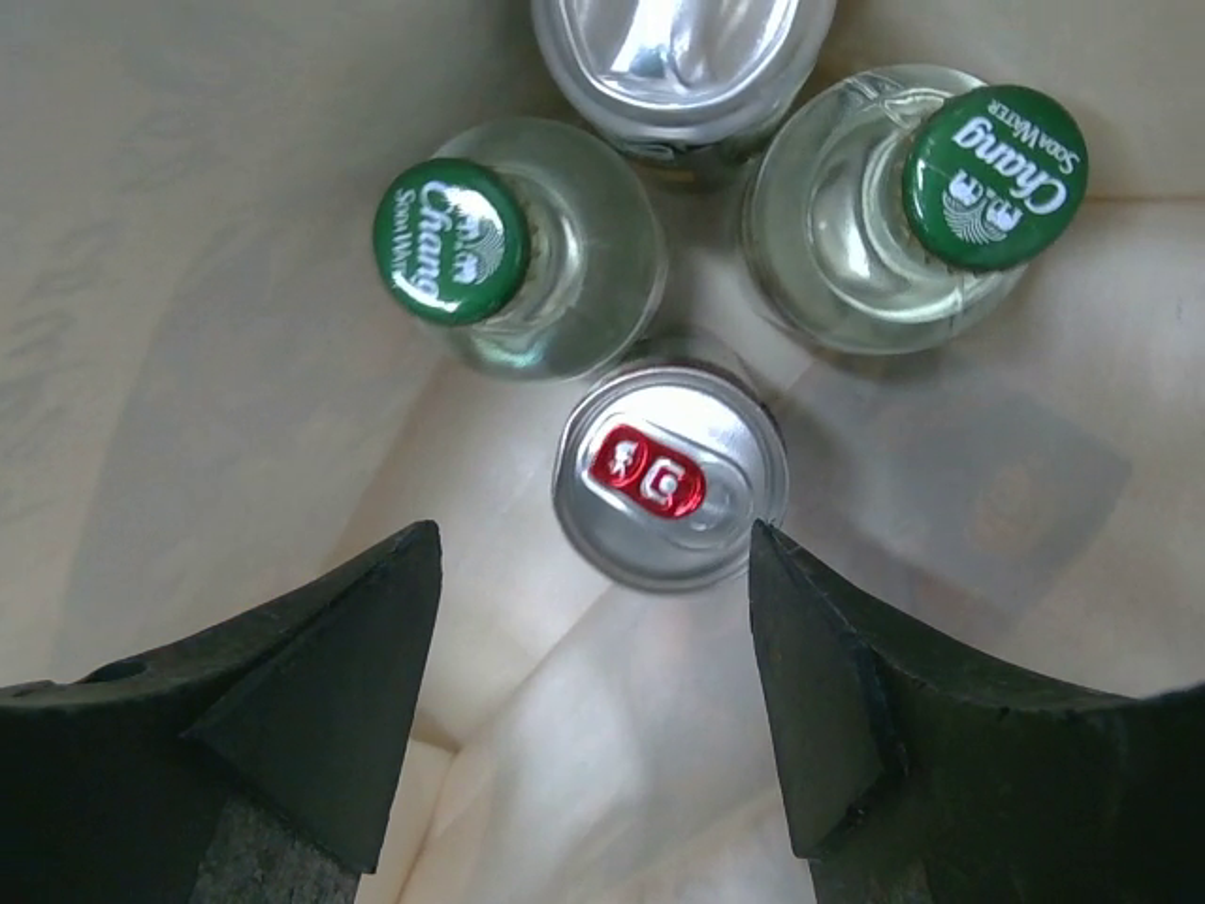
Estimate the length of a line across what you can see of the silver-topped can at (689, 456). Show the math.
Physical span ≈ 5.2 cm
Endpoints: (587, 559), (754, 393)
Span in pixels = sqrt((754 - 587)^2 + (559 - 393)^2) = 235 px
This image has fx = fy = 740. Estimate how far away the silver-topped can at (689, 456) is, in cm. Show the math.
Depth = focal length * physical span / span in pixels = 740 * 5.2 / 235 = 16.4 cm
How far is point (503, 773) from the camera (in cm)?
28.5
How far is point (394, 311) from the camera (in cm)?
22.6
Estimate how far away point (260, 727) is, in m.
0.077
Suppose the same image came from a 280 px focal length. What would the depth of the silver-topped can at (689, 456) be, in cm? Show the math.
Depth = focal length * physical span / span in pixels = 280 * 5.2 / 235 = 6.2 cm
